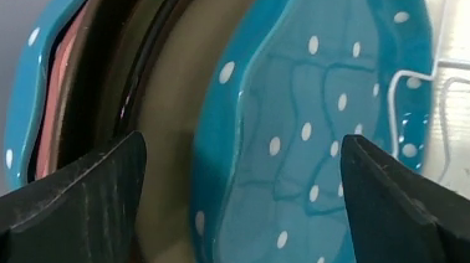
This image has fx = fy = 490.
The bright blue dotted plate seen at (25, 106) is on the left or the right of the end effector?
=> left
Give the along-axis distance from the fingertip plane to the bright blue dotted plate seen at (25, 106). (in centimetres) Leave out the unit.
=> 2.6
